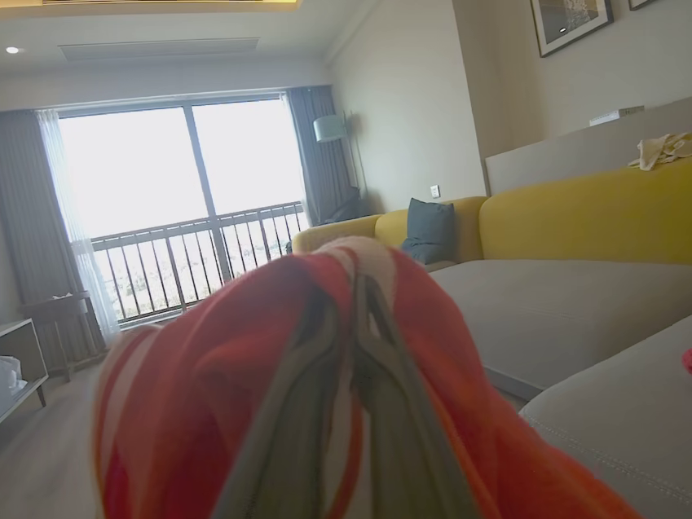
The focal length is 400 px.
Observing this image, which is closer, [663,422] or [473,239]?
[663,422]

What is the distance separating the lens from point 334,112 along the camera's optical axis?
378.3cm

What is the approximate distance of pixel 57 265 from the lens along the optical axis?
112.20 inches

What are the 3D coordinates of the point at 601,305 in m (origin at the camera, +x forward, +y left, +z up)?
(0.959, -0.620, -0.114)

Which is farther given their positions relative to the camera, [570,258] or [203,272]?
[203,272]

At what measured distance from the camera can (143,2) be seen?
2.407m

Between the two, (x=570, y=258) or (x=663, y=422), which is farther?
(x=570, y=258)

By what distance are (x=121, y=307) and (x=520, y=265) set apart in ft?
9.656

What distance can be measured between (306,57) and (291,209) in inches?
55.13

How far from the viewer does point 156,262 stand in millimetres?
3298

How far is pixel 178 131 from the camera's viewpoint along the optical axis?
10.976 ft

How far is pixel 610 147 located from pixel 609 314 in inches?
36.89

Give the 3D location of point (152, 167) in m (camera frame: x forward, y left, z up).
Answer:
(3.285, 1.586, 0.758)

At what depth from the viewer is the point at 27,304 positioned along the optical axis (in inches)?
108.63

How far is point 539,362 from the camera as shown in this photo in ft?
3.540

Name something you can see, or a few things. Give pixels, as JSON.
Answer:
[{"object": "red fabric", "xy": [222, 381]}]

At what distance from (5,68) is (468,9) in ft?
10.284

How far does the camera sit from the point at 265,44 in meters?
3.248
